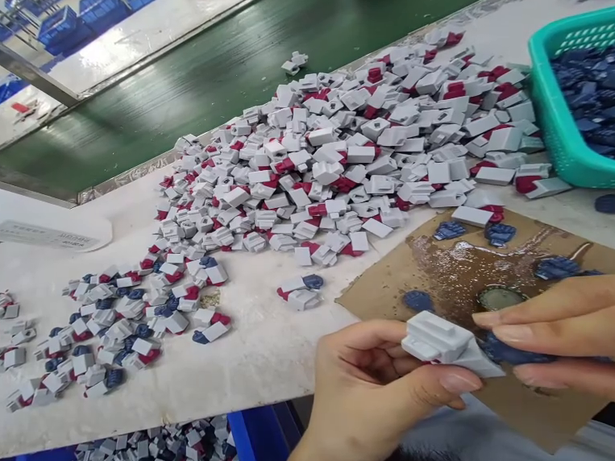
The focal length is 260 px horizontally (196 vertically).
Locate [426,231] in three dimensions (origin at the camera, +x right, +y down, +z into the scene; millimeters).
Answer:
(105, -1, 264)

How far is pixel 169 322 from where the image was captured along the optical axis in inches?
9.97

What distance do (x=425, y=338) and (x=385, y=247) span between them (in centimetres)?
13.7

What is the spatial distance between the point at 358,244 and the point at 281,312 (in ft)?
0.378

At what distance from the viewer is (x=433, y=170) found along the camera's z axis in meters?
0.252

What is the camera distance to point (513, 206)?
10.26 inches

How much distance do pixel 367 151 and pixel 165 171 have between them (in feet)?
0.980

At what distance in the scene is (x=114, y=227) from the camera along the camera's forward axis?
342 mm

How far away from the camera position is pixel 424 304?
0.236m

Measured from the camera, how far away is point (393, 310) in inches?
9.57

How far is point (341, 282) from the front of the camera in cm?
26.1

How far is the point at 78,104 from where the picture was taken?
0.516 m

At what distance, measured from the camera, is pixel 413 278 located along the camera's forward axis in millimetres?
251

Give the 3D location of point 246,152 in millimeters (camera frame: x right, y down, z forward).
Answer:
(-70, -121, 278)

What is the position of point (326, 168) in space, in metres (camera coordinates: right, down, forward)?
(0.014, -0.073, 0.227)

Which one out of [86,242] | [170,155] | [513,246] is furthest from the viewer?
[170,155]

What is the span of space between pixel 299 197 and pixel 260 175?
0.050 meters

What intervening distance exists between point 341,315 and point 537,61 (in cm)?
32.9

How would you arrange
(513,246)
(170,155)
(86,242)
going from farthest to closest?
(170,155) → (86,242) → (513,246)

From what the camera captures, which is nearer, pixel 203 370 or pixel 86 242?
pixel 203 370

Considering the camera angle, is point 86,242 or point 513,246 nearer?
point 513,246

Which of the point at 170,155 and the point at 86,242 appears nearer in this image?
the point at 86,242

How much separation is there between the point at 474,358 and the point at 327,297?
0.135 metres
